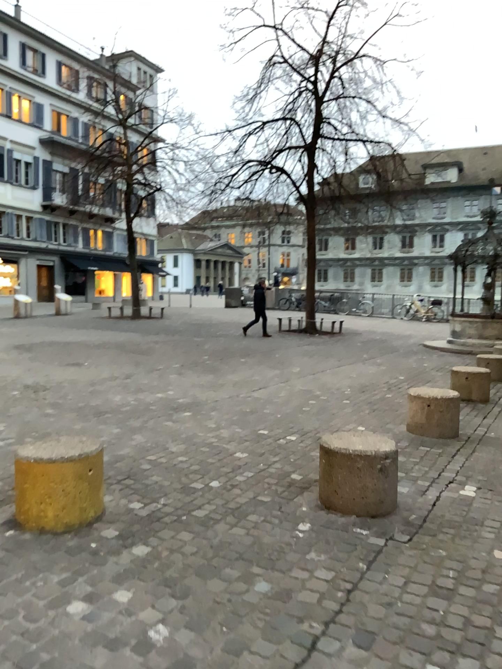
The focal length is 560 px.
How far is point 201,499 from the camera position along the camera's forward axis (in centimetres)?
359

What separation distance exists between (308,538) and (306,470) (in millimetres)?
1120

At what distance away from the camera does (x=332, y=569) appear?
273 centimetres

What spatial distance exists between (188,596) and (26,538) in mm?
1058

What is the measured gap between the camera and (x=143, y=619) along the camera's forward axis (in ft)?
7.59

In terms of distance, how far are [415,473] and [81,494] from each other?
2468mm

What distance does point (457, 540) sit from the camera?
3066 millimetres

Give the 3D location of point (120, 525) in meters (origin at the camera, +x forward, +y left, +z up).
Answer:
(3.18, 0.74, -1.13)

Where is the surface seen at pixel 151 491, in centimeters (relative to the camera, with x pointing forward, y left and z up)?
(370, 65, -109)

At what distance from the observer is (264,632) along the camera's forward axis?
2234 mm

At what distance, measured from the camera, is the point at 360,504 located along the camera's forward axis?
3352 mm

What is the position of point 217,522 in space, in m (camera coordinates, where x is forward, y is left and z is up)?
(3.25, 0.19, -1.14)

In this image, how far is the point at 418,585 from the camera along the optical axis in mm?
2594

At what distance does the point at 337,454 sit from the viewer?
3391mm

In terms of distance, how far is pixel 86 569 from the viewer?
269 centimetres
